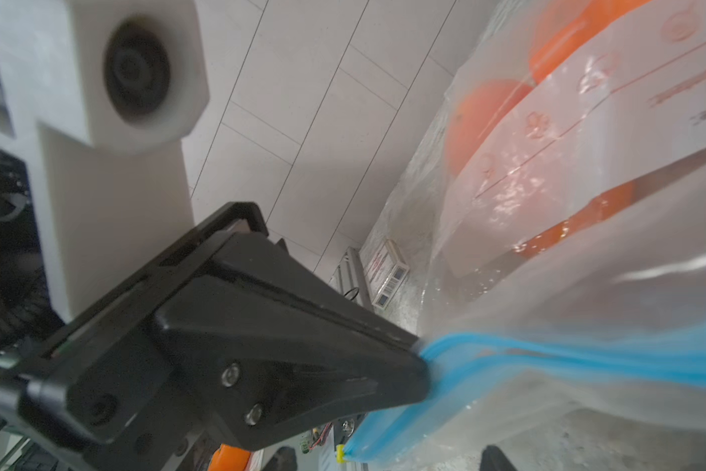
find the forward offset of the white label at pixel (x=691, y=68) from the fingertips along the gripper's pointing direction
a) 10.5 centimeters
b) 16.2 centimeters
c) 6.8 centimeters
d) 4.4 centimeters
c
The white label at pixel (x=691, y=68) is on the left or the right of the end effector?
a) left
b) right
b
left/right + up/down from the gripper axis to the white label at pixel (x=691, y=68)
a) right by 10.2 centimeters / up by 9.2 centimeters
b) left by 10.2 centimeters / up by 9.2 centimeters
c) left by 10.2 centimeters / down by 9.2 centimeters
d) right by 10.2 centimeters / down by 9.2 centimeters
a
